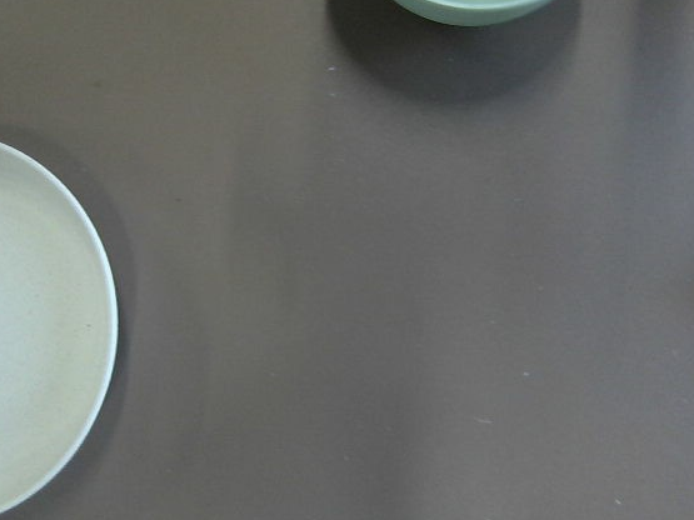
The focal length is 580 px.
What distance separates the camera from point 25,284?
31.7 cm

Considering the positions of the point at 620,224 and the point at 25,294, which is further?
the point at 25,294

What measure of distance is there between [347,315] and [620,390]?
14.2cm

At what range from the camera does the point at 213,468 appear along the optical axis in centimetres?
30.3

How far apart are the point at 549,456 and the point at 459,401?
5.1cm

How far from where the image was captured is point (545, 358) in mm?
294

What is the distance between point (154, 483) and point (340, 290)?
0.141m

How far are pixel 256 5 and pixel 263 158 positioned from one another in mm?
86

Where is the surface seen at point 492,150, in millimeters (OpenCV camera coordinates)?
(76, -57, 302)

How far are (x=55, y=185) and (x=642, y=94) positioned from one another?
310mm

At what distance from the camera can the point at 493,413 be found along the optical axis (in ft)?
0.965

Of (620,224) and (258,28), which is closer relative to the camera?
(620,224)

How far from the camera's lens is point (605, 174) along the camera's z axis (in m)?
0.297

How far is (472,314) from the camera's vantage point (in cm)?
29.8

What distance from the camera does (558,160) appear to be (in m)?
0.299

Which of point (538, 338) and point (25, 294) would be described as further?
point (25, 294)

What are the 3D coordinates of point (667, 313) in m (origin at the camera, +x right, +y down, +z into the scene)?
(0.161, 0.027, 0.291)

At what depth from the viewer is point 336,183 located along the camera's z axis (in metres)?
0.307

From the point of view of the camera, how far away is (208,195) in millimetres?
313

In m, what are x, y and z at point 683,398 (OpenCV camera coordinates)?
(0.167, 0.069, 0.288)

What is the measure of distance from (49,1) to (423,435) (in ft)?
1.040
